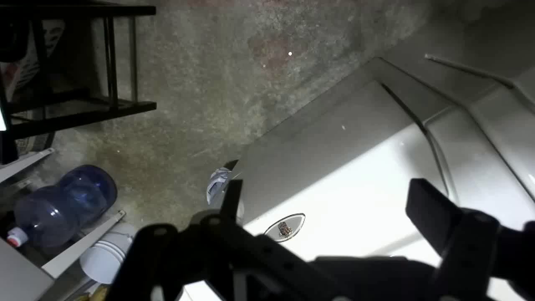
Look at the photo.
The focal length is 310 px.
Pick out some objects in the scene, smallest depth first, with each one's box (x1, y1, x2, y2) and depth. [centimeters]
blue water jug: [8, 165, 117, 247]; 142.0 cm
white plastic bucket: [79, 223, 137, 284]; 163.7 cm

